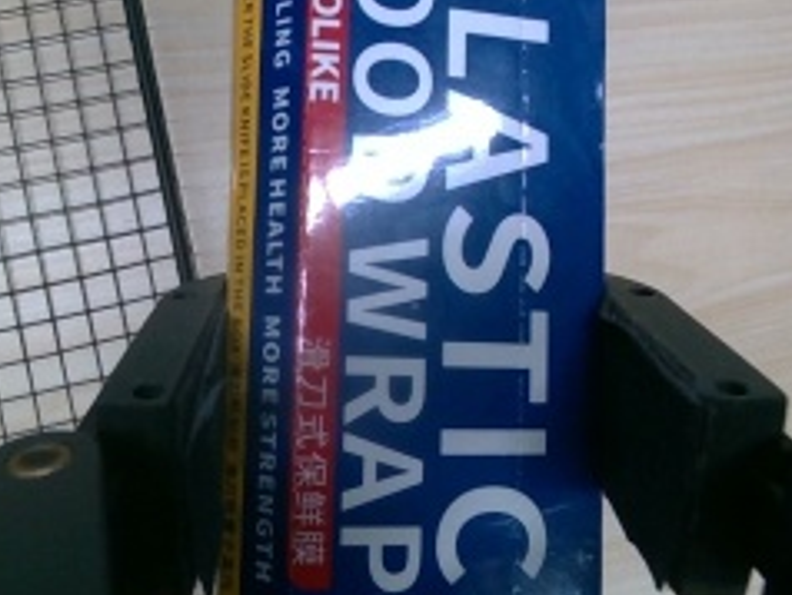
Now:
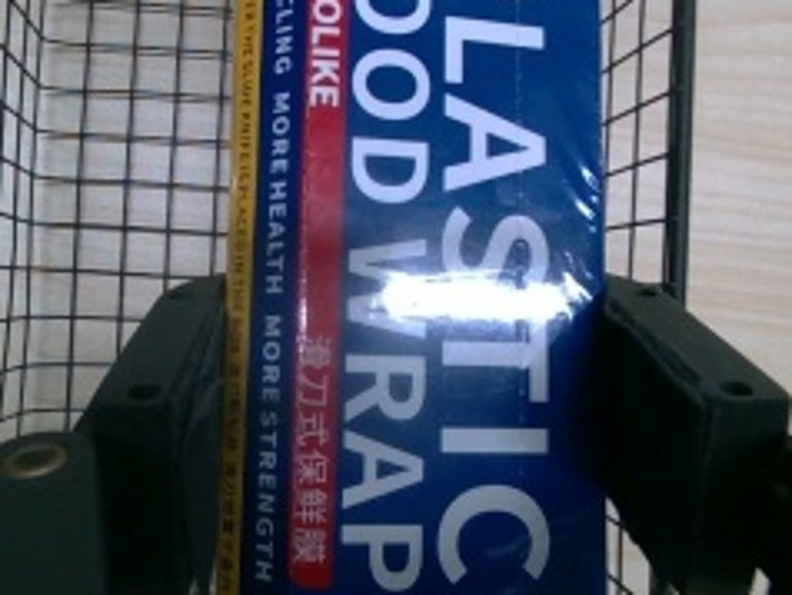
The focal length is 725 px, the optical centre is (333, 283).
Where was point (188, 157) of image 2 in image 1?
out of view
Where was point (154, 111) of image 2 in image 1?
out of view
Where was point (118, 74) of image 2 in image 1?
out of view
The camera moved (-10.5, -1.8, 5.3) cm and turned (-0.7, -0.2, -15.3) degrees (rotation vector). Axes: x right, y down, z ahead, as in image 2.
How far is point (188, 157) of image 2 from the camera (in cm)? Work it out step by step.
Same point in image 1: out of view, so can't triangulate
Depth by eye ≈ 21.0 cm
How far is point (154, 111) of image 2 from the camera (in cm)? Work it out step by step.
Same point in image 1: out of view, so can't triangulate
Depth by eye ≈ 20.9 cm
